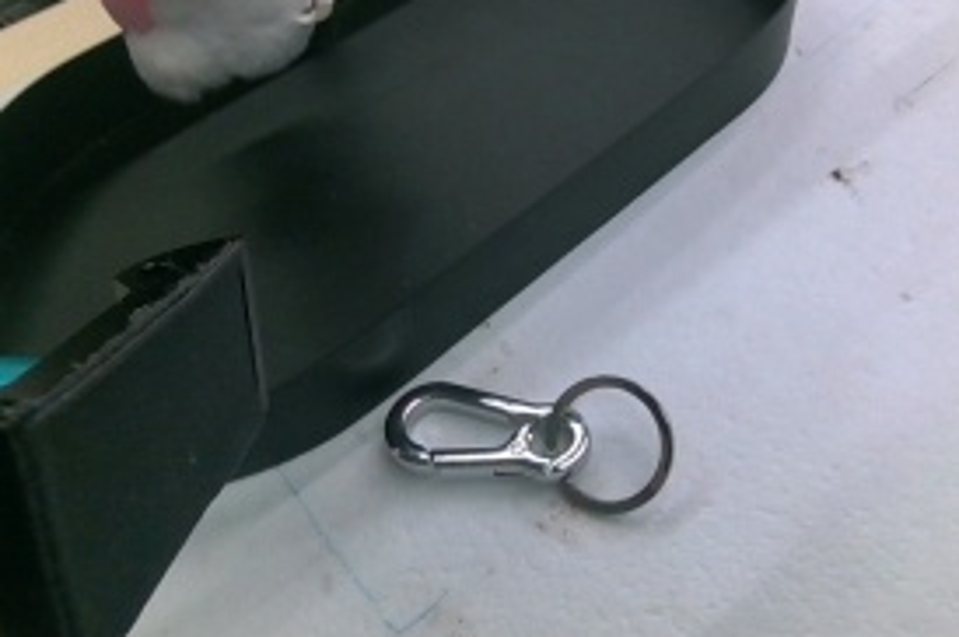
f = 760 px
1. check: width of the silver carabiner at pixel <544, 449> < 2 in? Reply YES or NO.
YES
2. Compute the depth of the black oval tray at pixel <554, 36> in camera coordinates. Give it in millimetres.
roughly 278 mm
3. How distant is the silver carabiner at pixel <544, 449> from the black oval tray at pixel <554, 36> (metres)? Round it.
roughly 0.16 m
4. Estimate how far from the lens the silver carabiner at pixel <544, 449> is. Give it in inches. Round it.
roughly 7 in
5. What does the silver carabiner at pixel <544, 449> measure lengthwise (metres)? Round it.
roughly 0.05 m
